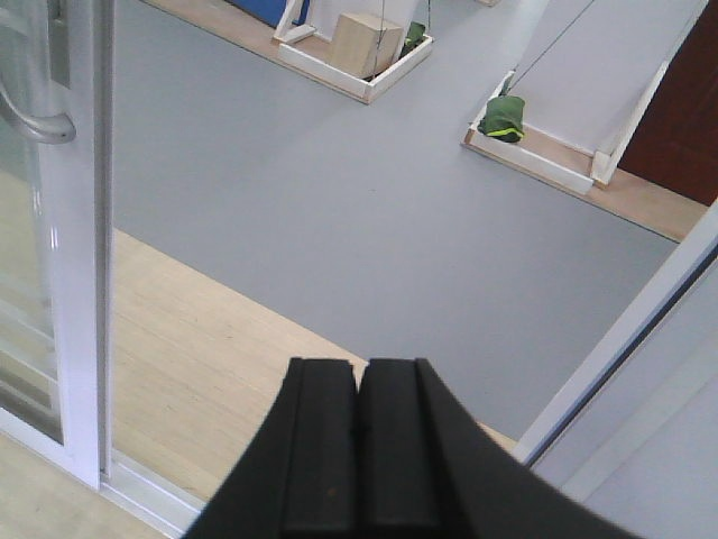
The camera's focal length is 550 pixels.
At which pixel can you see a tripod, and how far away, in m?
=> I don't see any tripod in this image.
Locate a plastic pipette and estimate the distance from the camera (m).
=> I don't see any plastic pipette in this image.
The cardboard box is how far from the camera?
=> 2.751 m
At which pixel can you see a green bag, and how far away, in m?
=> (506,116), 2.712 m
